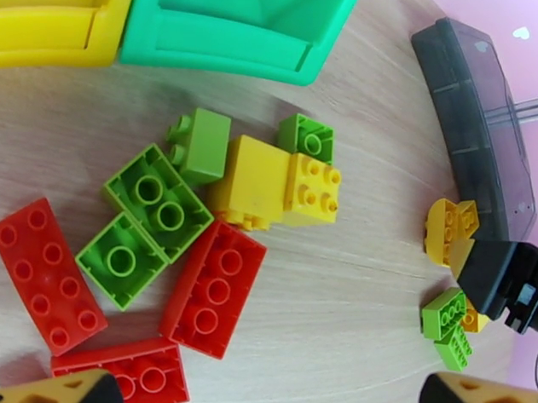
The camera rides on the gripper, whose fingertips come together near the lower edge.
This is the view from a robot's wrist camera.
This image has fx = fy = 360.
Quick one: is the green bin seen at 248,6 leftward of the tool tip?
yes
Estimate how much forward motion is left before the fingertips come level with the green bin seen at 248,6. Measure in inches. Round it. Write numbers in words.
eight inches
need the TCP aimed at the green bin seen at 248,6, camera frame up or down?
up
